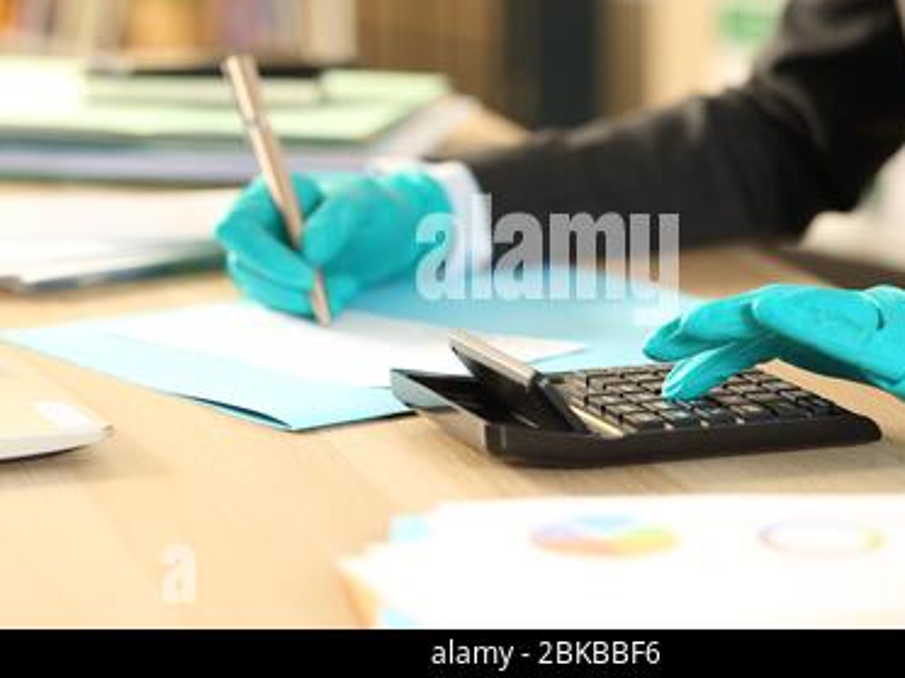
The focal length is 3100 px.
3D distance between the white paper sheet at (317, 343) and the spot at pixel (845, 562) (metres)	0.40
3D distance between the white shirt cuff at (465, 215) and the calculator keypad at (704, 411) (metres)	0.39
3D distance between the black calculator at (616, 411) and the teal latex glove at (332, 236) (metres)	0.30
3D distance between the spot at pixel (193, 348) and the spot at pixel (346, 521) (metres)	0.26
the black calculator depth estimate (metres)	1.31
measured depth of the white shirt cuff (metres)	1.68
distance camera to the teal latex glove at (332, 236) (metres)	1.57
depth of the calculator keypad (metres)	1.32
